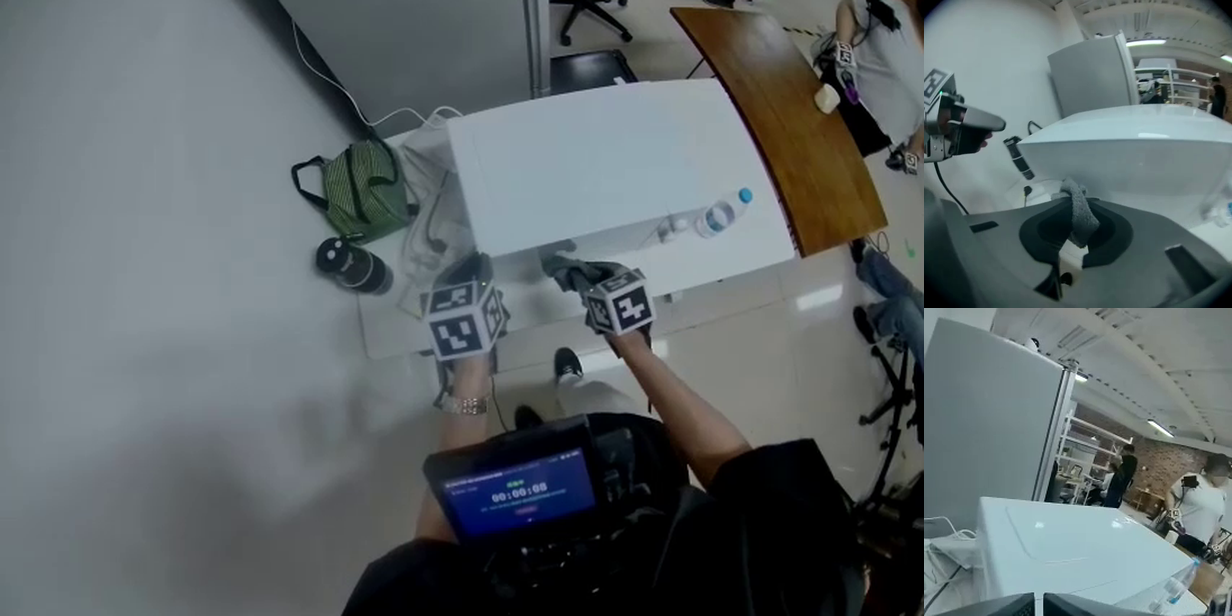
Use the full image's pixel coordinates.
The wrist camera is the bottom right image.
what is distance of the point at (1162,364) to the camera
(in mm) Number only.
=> 2641
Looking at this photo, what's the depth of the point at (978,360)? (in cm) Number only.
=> 50
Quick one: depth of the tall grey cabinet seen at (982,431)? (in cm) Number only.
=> 55
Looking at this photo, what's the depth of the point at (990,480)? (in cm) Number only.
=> 58
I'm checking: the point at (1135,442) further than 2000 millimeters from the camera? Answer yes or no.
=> Yes.
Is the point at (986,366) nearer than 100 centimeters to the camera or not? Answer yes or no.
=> Yes.
